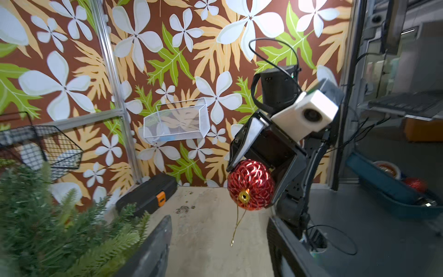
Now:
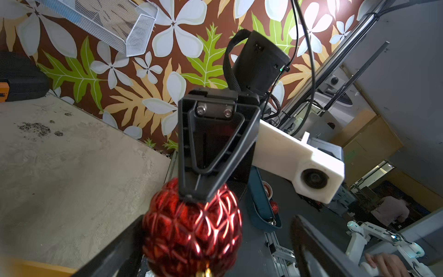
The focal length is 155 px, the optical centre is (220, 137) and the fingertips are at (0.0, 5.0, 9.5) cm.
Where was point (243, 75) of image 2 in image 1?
[270, 99]
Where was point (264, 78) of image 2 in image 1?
[283, 91]
